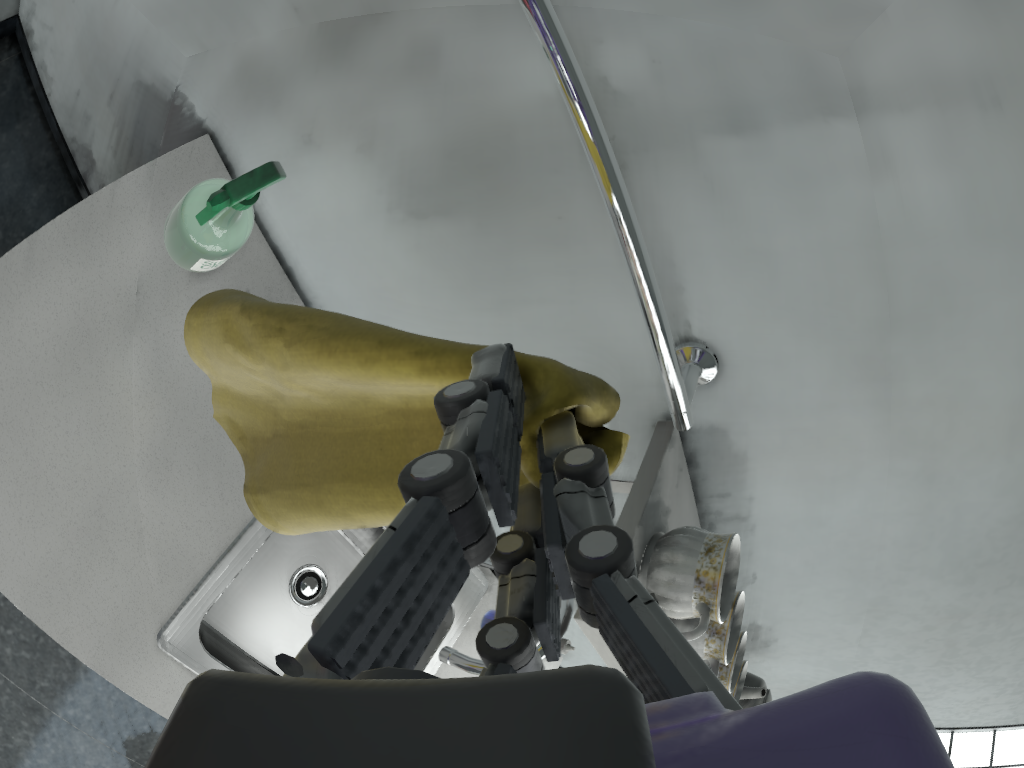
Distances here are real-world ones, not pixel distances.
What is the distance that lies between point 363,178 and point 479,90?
184 millimetres

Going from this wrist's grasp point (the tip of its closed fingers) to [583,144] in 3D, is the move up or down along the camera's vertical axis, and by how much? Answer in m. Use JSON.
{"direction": "up", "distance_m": 0.181}

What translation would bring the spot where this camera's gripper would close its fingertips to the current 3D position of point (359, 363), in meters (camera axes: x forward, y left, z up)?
(0.035, 0.070, 0.035)

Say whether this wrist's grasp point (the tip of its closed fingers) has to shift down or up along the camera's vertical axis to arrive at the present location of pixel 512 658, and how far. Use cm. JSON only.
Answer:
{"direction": "down", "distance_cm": 4.1}

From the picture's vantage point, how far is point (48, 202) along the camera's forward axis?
85.9cm

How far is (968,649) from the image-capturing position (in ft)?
1.54

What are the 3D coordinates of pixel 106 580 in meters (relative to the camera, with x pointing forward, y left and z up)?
(0.416, 0.505, -0.244)

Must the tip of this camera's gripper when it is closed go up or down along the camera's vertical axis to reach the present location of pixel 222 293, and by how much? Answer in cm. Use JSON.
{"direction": "up", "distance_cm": 8.0}

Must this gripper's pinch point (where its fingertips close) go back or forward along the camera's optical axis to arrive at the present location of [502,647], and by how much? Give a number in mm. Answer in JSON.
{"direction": "back", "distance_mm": 44}

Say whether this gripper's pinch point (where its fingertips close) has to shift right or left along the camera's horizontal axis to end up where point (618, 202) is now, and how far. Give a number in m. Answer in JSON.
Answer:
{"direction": "right", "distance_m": 0.061}

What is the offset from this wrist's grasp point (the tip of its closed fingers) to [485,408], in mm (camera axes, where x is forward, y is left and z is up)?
(-40, 15, 21)

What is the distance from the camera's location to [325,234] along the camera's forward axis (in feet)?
1.86

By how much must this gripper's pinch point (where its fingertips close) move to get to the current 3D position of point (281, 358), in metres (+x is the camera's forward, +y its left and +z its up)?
(0.062, 0.119, 0.039)

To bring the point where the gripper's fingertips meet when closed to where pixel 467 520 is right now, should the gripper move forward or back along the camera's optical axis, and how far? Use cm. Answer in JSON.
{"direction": "back", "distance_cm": 6.3}

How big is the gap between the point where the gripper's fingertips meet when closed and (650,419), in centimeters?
38.9

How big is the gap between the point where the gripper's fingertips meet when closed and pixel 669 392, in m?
0.26

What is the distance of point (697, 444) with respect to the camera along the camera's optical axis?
50.3cm

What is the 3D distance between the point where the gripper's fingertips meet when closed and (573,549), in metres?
0.05

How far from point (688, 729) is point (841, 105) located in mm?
363

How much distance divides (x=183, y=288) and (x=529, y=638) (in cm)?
63.2
